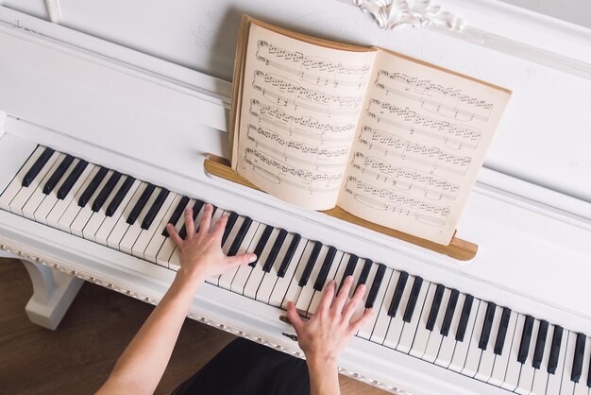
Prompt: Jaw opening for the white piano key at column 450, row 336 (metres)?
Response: around 0.02 m

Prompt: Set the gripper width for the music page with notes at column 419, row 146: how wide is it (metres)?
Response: around 0.20 m

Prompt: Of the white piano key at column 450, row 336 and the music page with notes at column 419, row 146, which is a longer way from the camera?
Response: the white piano key

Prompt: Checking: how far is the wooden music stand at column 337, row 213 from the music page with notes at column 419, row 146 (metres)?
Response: around 0.24 m

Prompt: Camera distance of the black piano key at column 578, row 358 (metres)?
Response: around 1.62 m

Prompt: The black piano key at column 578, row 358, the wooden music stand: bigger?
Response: the wooden music stand

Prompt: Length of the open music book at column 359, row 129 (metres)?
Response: around 0.41 m

